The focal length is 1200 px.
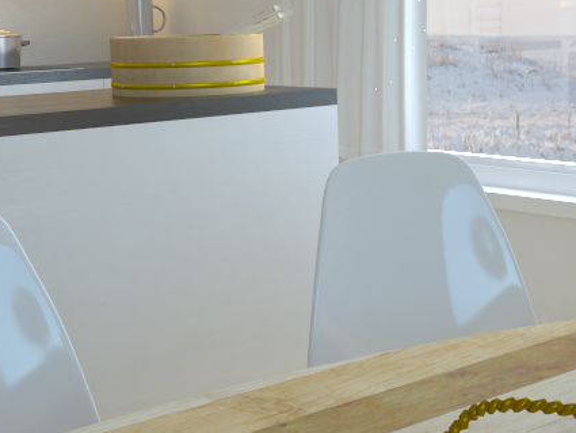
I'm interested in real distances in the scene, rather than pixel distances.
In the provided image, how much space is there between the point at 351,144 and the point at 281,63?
519mm

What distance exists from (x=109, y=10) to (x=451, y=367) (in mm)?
4081

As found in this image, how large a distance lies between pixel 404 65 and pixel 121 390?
1827 mm

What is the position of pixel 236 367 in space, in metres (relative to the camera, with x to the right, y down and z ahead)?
(-0.12, 0.35, 2.79)

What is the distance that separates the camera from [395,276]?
1.97 metres

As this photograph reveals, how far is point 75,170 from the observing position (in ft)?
8.08

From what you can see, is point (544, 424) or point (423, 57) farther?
point (423, 57)

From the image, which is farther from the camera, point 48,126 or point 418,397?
point 48,126

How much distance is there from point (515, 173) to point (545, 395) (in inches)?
106

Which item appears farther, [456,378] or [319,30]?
[319,30]

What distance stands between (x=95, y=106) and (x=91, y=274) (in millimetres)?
355

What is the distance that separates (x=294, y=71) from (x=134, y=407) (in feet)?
6.96

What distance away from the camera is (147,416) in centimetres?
124

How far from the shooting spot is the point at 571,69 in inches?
146

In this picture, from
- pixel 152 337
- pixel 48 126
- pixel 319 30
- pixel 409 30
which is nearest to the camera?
pixel 48 126

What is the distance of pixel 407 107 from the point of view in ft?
13.2

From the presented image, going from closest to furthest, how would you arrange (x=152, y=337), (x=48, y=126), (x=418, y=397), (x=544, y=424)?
(x=544, y=424) < (x=418, y=397) < (x=48, y=126) < (x=152, y=337)

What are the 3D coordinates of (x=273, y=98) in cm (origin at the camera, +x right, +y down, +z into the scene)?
(-3, -27, 278)

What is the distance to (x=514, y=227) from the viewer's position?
3.86 m

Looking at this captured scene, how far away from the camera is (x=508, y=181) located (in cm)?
393

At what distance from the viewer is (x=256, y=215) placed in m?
2.78

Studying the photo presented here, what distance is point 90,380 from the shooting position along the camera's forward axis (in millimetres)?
2543

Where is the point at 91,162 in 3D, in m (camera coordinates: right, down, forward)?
(-0.41, -0.11, 2.49)
